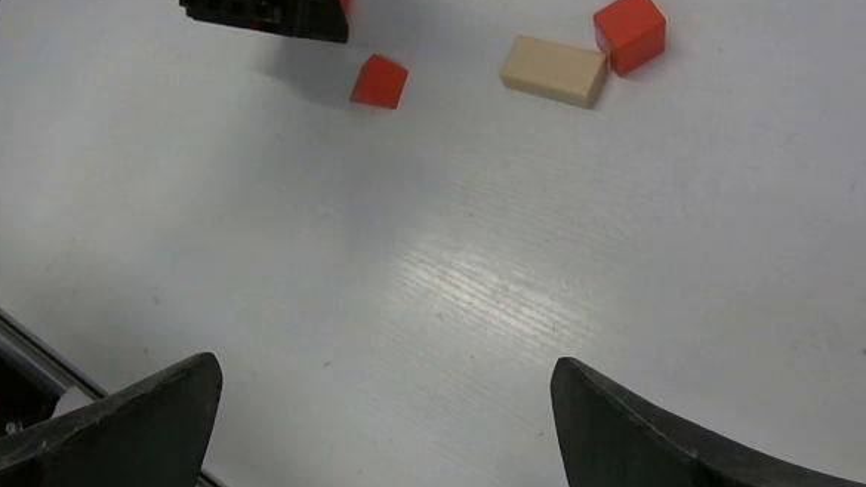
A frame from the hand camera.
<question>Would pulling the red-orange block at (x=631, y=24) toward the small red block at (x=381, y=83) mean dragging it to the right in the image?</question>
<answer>no</answer>
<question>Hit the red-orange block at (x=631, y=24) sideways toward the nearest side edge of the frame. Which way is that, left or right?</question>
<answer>right</answer>
